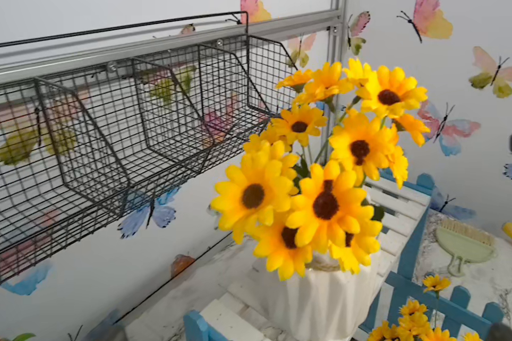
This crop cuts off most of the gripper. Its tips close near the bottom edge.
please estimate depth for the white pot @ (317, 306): Around 0.246m.
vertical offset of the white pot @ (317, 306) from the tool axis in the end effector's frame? Move the gripper 0.121m down.
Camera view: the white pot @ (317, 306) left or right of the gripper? Easy: right.
